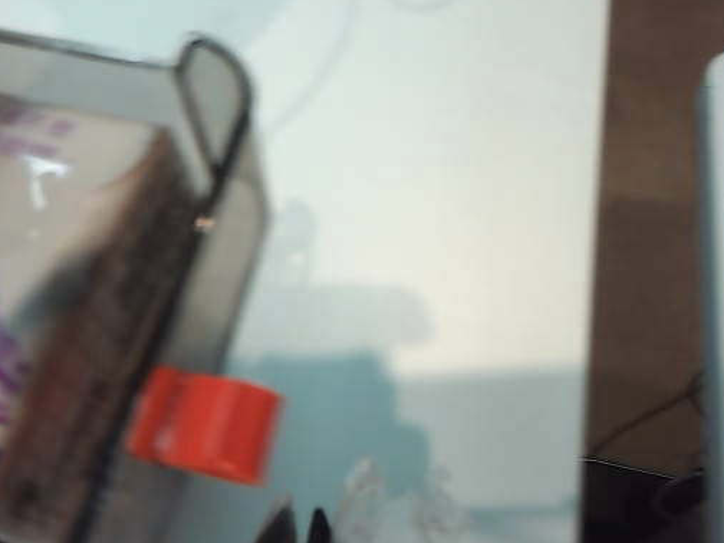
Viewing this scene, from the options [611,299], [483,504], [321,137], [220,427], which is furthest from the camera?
[611,299]

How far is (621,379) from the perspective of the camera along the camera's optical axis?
1121 millimetres

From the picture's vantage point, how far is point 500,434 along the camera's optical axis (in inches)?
10.81

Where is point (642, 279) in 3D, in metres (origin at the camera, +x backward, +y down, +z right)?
(-1.209, 0.015, 0.520)

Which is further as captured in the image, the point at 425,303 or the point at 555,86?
the point at 555,86

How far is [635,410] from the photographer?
3.599 feet

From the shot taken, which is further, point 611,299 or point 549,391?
point 611,299

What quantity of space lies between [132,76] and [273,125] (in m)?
0.227

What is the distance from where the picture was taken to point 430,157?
0.343 meters

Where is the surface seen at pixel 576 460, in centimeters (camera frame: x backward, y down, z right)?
(-26.9, 7.8, 8.8)

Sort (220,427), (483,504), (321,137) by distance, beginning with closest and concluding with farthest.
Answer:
(220,427) < (483,504) < (321,137)

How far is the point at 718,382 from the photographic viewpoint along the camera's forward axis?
28.4cm

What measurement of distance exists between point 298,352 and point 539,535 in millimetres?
124

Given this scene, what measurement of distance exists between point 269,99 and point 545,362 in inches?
8.03

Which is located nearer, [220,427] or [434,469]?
[220,427]

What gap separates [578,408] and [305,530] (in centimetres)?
12.4

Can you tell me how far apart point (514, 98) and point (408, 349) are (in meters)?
0.161

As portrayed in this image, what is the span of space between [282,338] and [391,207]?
0.087m

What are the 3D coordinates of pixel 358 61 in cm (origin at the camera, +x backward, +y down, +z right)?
(-37.6, -12.1, -0.2)

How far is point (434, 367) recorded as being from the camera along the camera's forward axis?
0.948 ft

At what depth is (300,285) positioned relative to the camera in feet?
1.015

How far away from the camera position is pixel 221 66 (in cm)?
12.9

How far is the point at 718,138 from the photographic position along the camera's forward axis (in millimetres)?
345
